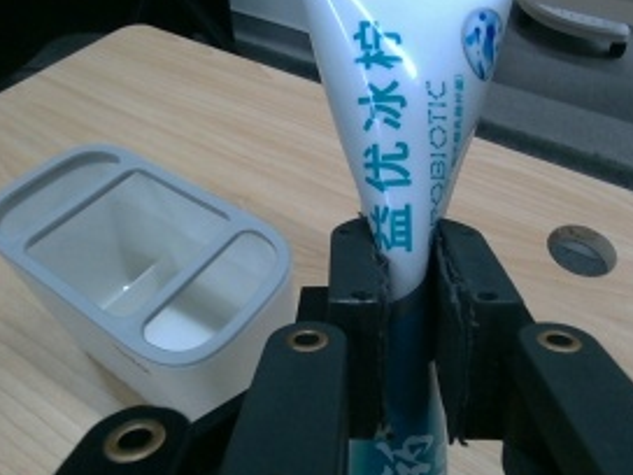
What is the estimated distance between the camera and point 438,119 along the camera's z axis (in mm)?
84

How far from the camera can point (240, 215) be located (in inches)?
9.39

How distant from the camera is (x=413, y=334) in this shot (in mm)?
93

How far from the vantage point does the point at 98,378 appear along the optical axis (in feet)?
1.039

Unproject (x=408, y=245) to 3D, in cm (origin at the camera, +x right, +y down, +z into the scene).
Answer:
(1.7, 0.1, 9.0)

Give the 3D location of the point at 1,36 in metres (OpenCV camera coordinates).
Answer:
(-0.841, -0.541, 1.409)

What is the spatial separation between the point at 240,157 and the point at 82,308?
0.829 feet

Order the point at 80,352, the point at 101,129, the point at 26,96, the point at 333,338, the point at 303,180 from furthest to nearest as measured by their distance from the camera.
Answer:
the point at 26,96
the point at 101,129
the point at 303,180
the point at 80,352
the point at 333,338

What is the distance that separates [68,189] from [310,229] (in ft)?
0.544

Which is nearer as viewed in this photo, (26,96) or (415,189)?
(415,189)

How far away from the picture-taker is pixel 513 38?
1.707 m

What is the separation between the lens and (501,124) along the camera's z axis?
4.598ft

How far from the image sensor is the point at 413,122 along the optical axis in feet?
0.275

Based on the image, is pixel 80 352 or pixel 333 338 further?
pixel 80 352

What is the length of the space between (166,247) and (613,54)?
1.822 m

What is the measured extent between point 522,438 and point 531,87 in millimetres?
1654

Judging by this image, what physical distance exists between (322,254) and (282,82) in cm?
22.9

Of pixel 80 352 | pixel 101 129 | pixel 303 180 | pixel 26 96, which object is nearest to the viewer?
pixel 80 352

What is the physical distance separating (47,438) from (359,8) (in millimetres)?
306

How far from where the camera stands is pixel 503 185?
40.8 centimetres

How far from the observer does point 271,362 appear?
6.6 cm

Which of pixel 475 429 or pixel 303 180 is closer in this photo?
pixel 475 429

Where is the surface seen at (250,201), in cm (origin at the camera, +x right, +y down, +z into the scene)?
(-5.2, -2.9, 40.8)
